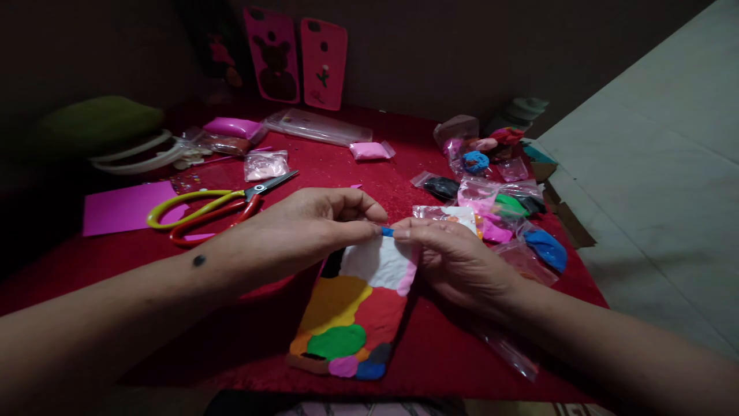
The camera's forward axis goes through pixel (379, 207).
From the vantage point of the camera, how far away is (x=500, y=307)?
0.129 meters

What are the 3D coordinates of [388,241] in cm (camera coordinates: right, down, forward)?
(0.8, 3.8, 15.5)

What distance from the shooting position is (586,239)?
3.682ft

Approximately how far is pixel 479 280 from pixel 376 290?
7.8cm

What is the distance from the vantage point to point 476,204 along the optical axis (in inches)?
10.50

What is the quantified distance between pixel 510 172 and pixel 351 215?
36.5 cm

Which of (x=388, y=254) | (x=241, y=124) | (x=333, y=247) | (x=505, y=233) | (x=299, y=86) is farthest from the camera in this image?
(x=299, y=86)

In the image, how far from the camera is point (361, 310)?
0.474 ft

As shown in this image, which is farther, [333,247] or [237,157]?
[237,157]

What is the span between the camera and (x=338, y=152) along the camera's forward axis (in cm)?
31.4

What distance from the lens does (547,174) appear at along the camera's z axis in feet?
4.360

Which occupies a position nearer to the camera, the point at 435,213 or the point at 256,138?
the point at 435,213

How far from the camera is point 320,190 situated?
0.126m

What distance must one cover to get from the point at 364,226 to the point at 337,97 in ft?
1.371

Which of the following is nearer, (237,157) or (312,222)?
(312,222)

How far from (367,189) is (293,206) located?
0.560 feet

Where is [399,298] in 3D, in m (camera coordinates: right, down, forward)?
(0.017, 0.099, 0.149)

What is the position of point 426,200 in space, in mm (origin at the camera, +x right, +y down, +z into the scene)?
(70, -14, 275)

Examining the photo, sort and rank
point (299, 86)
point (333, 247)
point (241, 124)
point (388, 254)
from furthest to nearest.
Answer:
point (299, 86) > point (241, 124) > point (388, 254) > point (333, 247)

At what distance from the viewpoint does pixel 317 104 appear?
0.389 metres

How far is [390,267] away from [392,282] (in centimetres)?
1.6

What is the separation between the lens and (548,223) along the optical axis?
0.288m

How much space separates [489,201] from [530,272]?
0.126 metres
